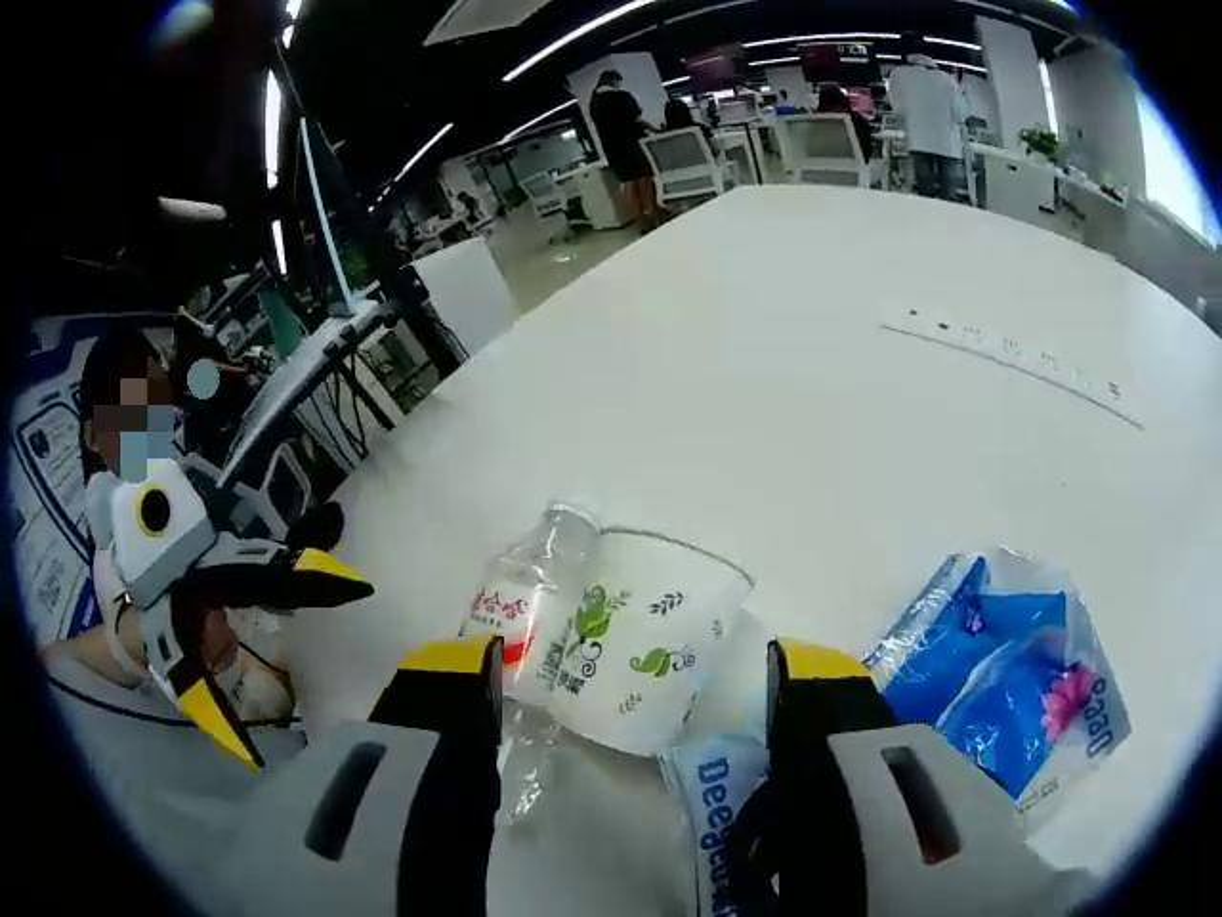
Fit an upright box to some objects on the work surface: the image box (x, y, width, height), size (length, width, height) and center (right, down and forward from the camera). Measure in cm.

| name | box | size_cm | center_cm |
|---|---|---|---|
| white paper cup | [550, 529, 204, 226] | [7.8, 5.4, 6.4] | [1.9, 8.1, 14.6] |

